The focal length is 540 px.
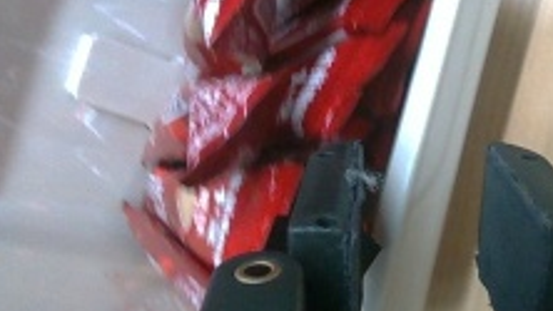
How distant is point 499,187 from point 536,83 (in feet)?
0.258

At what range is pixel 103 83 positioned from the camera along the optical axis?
22.2 cm

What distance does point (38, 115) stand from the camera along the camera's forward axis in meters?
0.214

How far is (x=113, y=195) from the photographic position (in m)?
0.228

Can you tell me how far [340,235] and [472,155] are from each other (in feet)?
0.338

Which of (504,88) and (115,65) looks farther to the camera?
(115,65)

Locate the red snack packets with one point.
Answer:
(307, 60)

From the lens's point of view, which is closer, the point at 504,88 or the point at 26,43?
the point at 504,88

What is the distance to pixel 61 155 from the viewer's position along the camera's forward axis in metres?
0.219

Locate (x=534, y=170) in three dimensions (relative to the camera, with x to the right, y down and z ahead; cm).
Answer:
(4.3, 0.2, 8.6)

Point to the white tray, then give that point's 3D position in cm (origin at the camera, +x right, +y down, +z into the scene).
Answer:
[33,123], at (-8.6, -1.1, 21.3)

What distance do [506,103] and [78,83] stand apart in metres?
0.156

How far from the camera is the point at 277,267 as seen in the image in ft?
0.241

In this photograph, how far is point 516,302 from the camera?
0.078 meters

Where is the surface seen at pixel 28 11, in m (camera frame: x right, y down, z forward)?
(-0.085, -0.051, 0.209)

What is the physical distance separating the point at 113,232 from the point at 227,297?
0.166 m

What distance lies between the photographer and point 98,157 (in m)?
0.226

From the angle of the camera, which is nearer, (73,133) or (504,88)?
(504,88)

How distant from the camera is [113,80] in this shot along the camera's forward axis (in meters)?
0.224
